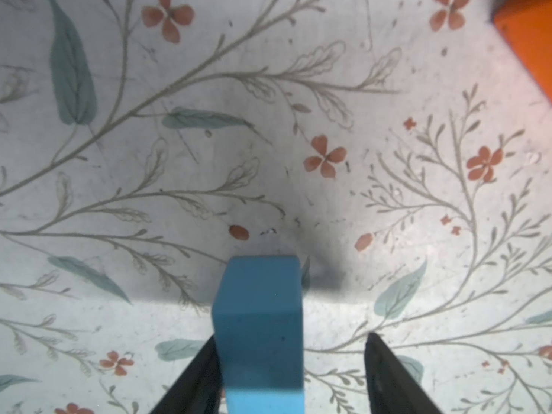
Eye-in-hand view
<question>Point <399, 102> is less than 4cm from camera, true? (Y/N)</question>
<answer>N.</answer>
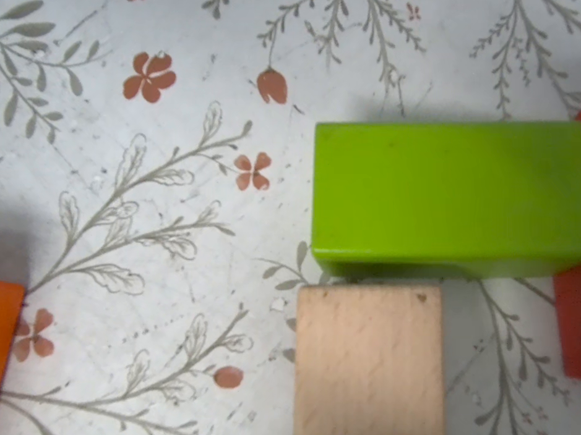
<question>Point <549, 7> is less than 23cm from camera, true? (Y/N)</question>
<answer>Y.</answer>
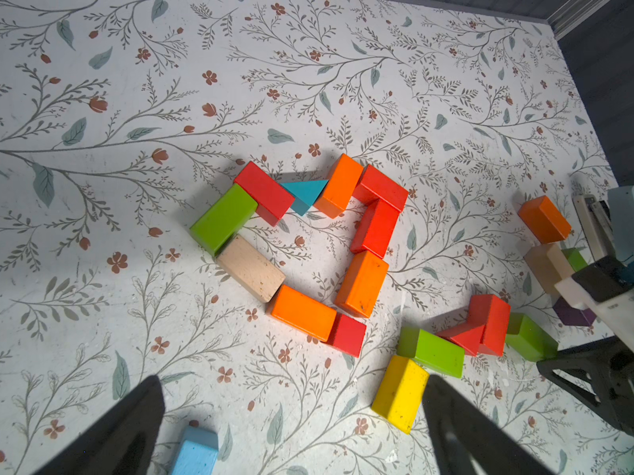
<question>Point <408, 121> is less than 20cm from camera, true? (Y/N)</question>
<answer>N.</answer>
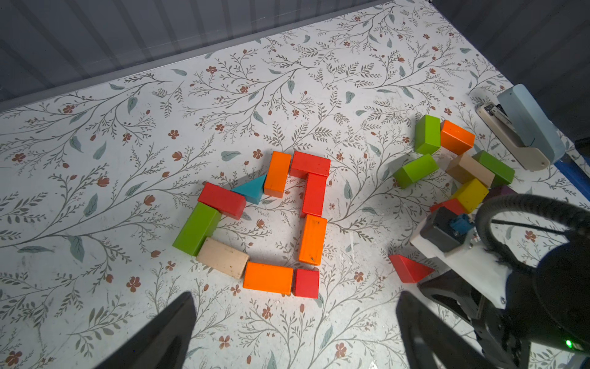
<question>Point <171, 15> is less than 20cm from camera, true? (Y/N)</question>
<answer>N.</answer>
